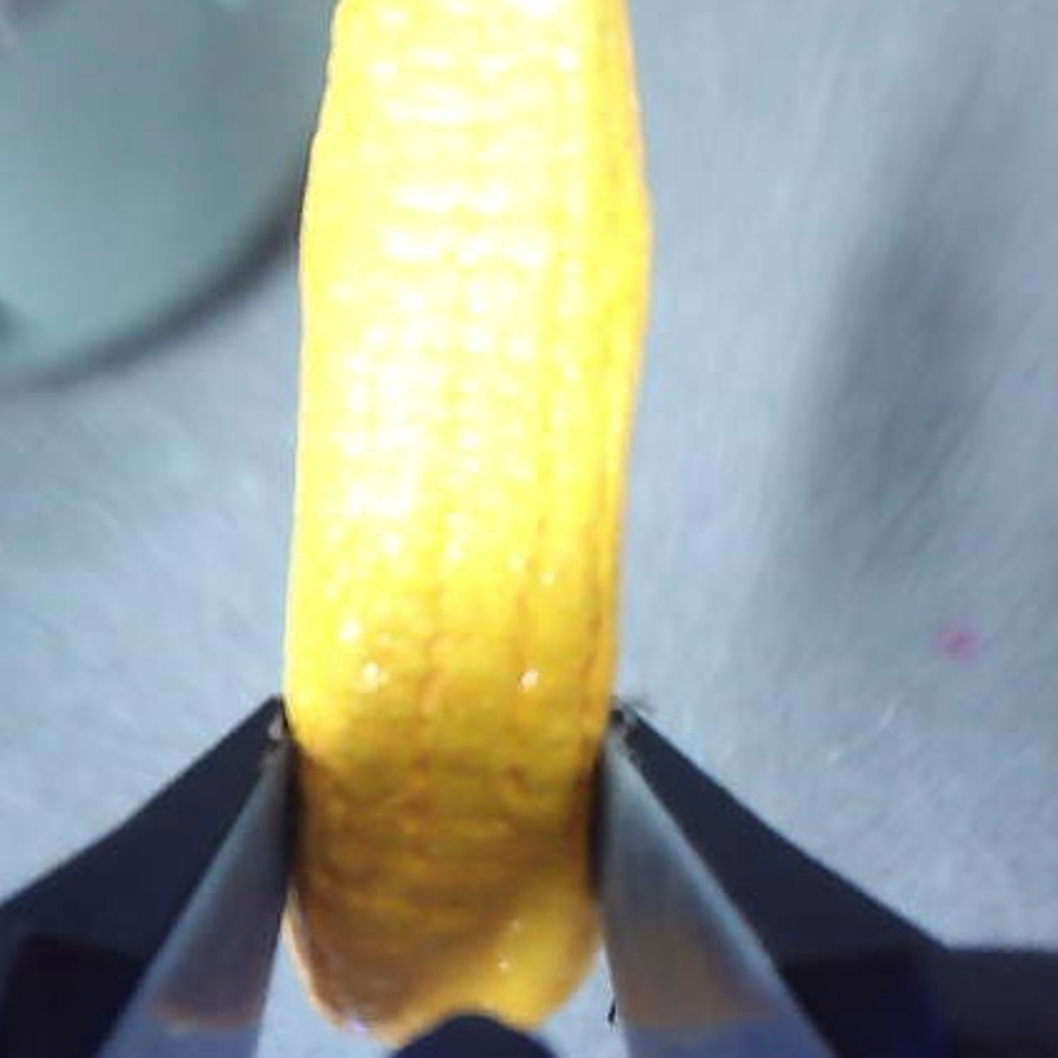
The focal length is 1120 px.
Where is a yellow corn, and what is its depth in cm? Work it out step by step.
Position in the image: (473, 206)
Opposite edges: (299, 468), (621, 481)
Size in pixels = √((621 − 299)² + (481 − 468)²) = 322 px
Real size ≈ 3.5 cm
Depth = focal length × real size / size in pixels = 1120 × 3.5 / 322 = 12.2 cm
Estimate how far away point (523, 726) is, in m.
0.12
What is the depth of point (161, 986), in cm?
8.0
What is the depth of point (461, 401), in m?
0.11
